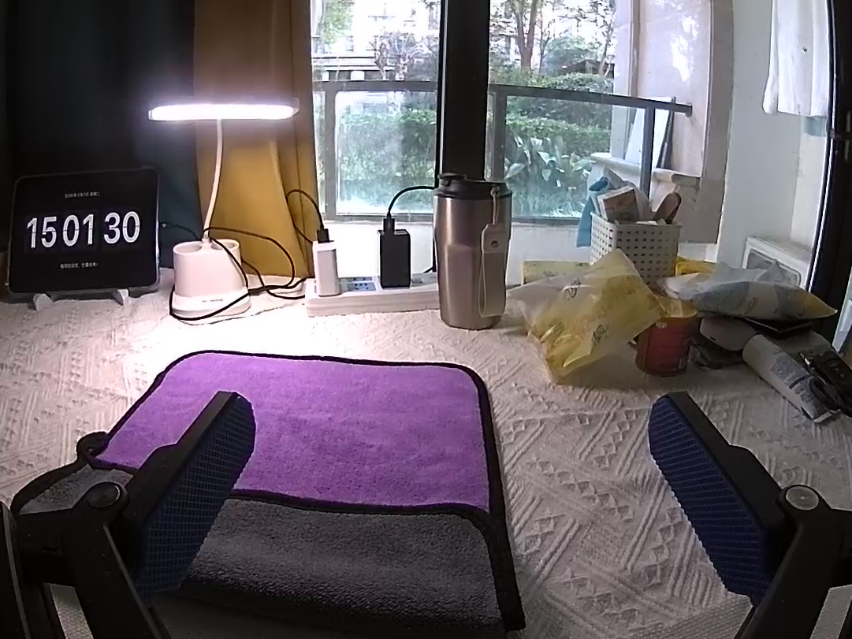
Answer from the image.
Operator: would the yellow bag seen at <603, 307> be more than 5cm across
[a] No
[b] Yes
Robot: [b]
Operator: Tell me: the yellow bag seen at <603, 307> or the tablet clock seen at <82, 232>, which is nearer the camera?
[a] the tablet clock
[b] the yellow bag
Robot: [b]
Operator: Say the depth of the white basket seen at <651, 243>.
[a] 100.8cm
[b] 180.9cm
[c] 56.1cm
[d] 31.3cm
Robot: [c]
